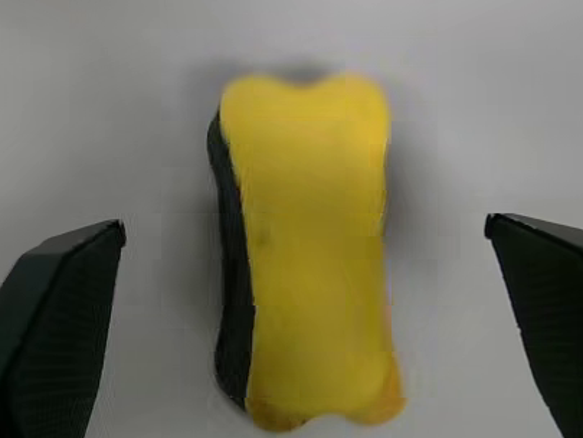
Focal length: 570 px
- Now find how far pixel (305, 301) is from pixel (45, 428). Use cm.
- Roughly 6.2 cm in a straight line.
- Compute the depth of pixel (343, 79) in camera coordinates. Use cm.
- Roughly 13.0 cm.
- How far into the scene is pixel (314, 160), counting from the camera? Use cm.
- 12.2 cm, roughly.
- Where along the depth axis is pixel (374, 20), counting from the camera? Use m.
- Somewhere near 0.151 m.
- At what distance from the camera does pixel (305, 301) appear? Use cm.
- The camera is 11.9 cm from pixel (305, 301).
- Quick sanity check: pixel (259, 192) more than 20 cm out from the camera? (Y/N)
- N
